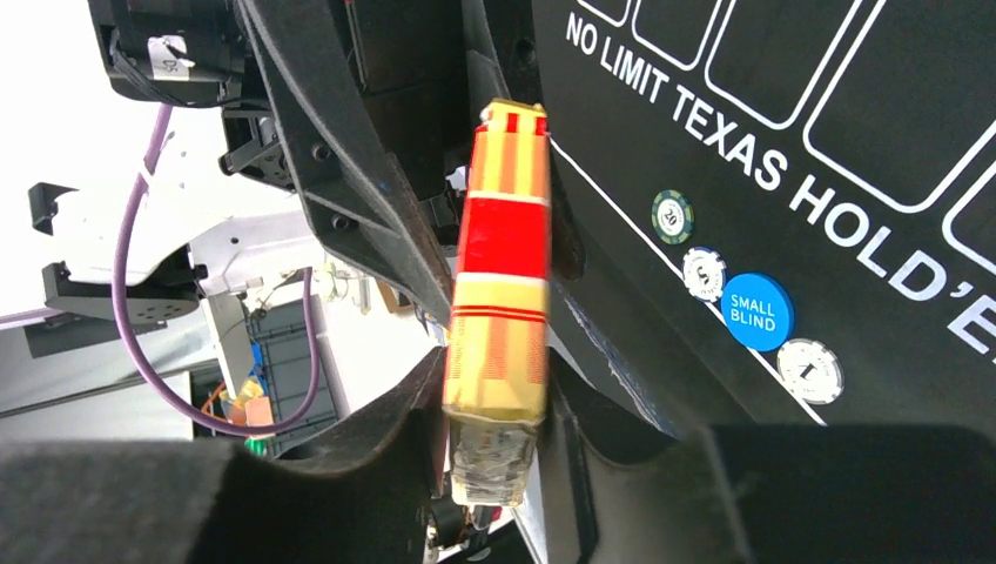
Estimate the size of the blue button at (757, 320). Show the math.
Real size ≈ 5.0 cm
Endpoints: (757, 273), (757, 349)
Size in pixels = 349 - 273 = 76 px
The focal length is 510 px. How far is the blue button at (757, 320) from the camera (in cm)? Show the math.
Depth = focal length · real size / size in pixels = 510 · 5.0 / 76 = 33.6 cm
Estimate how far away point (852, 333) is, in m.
0.270
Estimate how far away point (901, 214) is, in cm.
23.6
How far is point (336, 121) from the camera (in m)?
0.149
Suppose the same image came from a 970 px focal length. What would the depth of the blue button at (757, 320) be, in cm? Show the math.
Depth = focal length · real size / size in pixels = 970 · 5.0 / 76 = 63.8 cm
